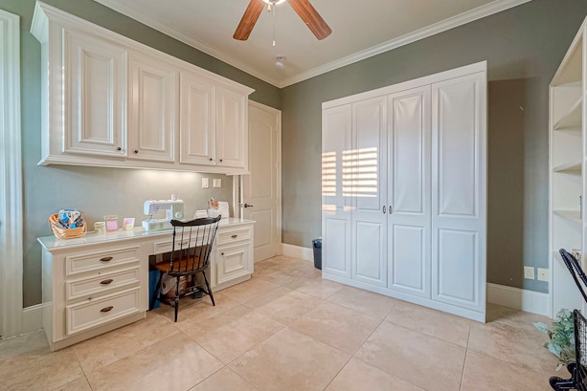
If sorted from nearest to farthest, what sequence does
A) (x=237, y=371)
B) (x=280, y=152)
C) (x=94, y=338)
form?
(x=237, y=371) < (x=94, y=338) < (x=280, y=152)

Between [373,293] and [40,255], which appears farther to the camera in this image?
[373,293]

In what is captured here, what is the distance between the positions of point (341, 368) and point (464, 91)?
2520mm

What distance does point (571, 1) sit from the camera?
2.17 meters

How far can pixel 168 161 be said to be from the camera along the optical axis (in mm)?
2524

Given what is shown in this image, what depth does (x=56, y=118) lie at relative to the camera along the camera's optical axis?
74.7 inches

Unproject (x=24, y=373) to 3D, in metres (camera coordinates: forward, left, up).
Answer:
(1.58, 1.74, -1.15)

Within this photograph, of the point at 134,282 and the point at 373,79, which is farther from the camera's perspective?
the point at 373,79

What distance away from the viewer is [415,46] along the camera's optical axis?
300cm

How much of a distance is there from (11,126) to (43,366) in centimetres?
183

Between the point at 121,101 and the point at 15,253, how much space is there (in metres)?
1.51

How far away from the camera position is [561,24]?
2.21 m

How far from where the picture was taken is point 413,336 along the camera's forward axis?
1979 mm

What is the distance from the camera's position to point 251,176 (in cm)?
387

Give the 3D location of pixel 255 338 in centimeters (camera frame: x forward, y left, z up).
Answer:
(194, 30, -114)

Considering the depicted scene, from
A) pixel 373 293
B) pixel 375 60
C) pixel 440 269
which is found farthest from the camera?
pixel 375 60

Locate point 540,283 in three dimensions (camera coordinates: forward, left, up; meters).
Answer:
(2.31, -2.35, -0.84)

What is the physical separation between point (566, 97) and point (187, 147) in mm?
3588

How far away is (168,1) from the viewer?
2.45m

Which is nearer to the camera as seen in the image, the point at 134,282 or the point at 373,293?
the point at 134,282

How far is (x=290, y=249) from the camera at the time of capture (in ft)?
13.9

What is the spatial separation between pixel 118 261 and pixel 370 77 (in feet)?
11.8

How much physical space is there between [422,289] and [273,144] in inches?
120
